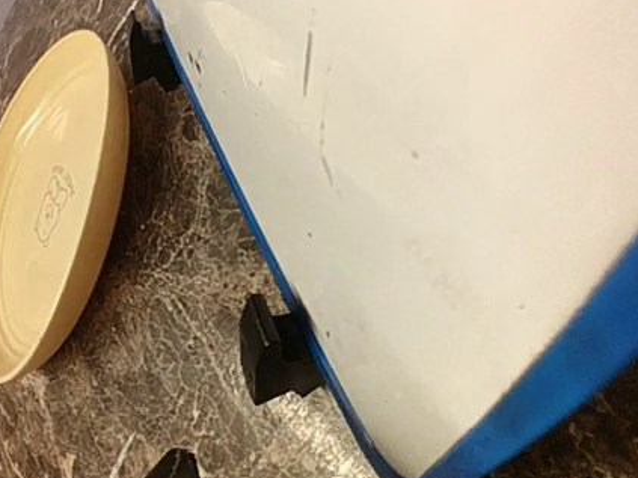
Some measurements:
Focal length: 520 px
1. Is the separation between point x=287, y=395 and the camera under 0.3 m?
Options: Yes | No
Yes
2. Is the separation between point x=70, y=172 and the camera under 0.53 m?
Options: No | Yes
Yes
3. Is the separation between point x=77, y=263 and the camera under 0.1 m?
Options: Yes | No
No
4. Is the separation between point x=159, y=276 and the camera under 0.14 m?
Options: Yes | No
No
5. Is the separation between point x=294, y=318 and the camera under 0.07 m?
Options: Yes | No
No
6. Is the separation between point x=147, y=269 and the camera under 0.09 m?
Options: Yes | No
No
